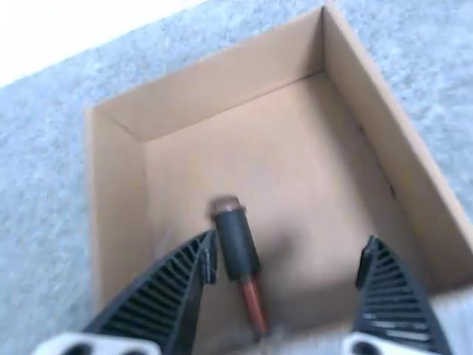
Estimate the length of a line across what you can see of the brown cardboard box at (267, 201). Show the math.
Actual span ~ 16.0 cm
Opposite edges: (94, 278), (418, 135)
Span in the image = sqrt((418 - 94)**2 + (278 - 135)**2) = 354 px
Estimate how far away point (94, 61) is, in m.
0.32
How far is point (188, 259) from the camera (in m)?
0.11
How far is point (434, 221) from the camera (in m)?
0.14
